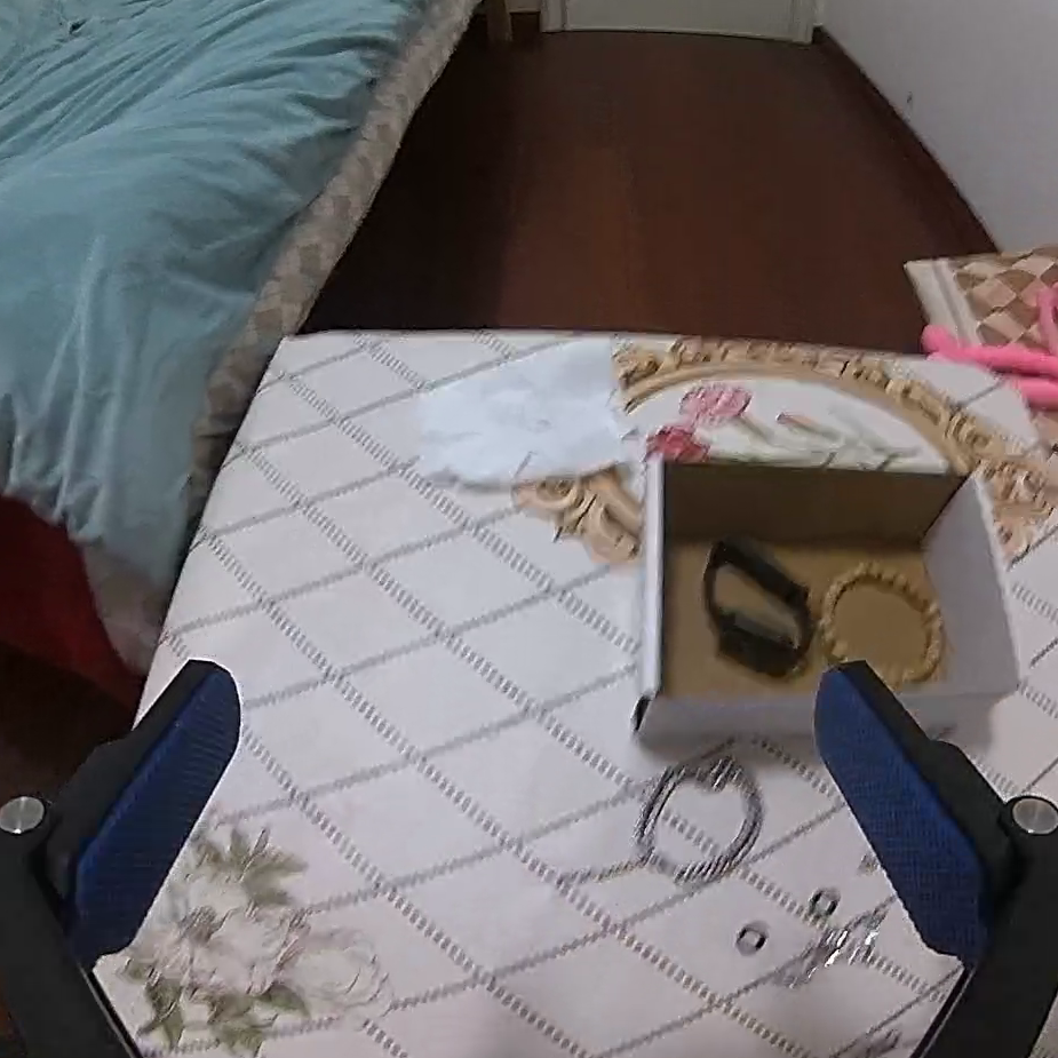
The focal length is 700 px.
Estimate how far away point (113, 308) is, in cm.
35.4
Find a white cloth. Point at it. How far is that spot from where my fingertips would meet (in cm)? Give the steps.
Where the fingertips would meet: pixel (521, 644), depth ≈ 13.1 cm
White cloth: pixel (527, 420), depth ≈ 42.4 cm
Forward = object depth − fingertip depth = 42.4 − 13.1 = 29.3 cm
Right of the fingertips ≈ 0.3 cm
Down from the fingertips ≈ -6.0 cm
Total distance = √(forward² + right² + down²) = √(29.3² + 0.3² + (-6.0)²) = 29.9 cm
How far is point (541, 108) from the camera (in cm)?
164.7
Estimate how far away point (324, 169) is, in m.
0.600
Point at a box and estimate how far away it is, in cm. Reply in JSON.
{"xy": [819, 523], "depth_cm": 35.3}
